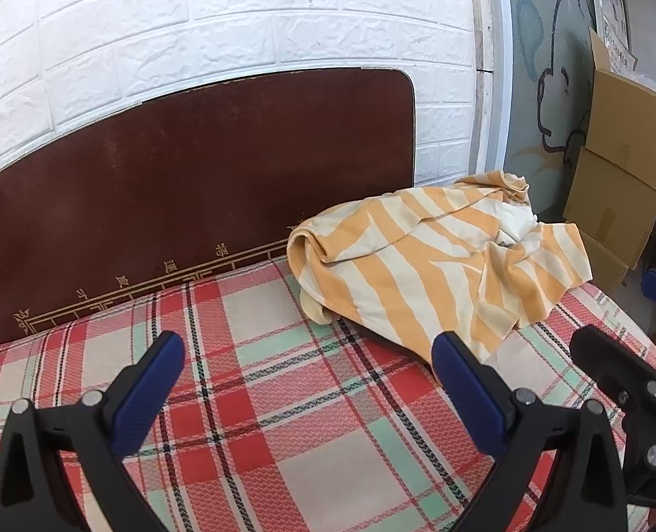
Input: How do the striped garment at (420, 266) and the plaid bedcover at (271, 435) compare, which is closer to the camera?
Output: plaid bedcover
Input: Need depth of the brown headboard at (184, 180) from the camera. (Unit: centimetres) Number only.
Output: 32.4
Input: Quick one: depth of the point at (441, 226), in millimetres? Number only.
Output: 341
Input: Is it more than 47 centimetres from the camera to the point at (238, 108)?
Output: nope
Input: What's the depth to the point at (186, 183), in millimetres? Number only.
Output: 328
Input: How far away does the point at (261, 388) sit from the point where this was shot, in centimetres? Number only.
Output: 26.9
